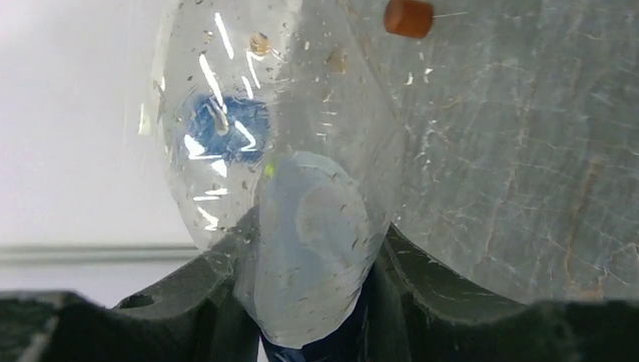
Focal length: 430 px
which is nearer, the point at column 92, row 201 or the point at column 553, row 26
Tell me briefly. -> The point at column 553, row 26 sits closer.
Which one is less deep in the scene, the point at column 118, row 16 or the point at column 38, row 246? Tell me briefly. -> It looks like the point at column 118, row 16 is nearer.
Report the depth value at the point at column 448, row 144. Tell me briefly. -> That's 31.6 centimeters.
